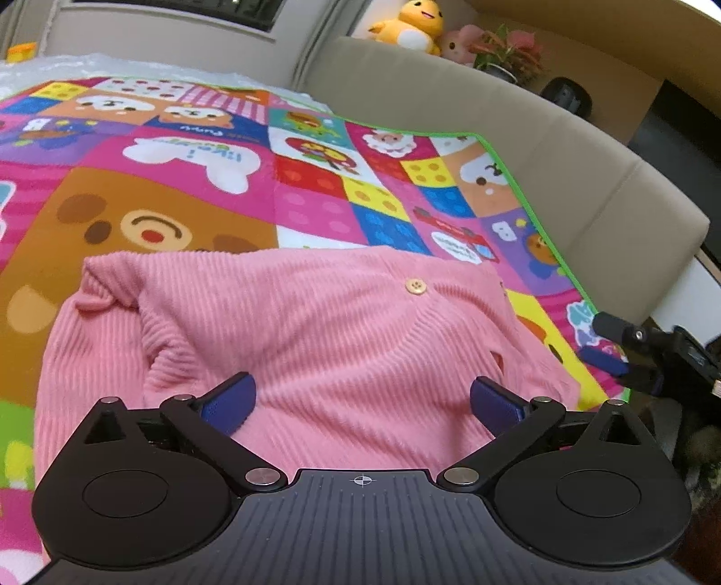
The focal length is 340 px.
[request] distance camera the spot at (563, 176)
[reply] Estimated at 51.6 centimeters.
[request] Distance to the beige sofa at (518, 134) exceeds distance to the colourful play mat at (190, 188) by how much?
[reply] 34.7 centimeters behind.
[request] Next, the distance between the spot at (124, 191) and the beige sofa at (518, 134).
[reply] They're about 67.8 centimeters apart.
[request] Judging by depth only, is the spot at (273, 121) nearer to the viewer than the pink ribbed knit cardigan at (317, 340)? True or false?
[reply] False
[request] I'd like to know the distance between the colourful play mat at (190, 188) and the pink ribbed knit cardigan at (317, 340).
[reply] 17.6 centimeters or so.
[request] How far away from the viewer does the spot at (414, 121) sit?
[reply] Its depth is about 78.3 centimeters.
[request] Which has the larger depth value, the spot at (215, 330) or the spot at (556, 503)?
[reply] The spot at (215, 330) is further.
